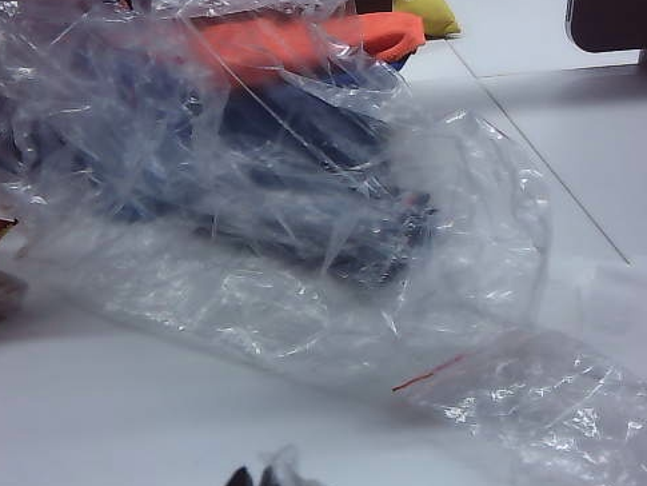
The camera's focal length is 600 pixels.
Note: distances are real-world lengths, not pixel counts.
(1) Kindly provide the distance between the spot at pixel (103, 297) and the spot at pixel (48, 68).
Solution: 146 millimetres.
(2) Where along the depth axis is the spot at pixel (48, 68), counting from the camera?
Solution: 370 millimetres.
(3) What's the distance from my viewpoint to the spot at pixel (320, 421)?
Solution: 295 millimetres.
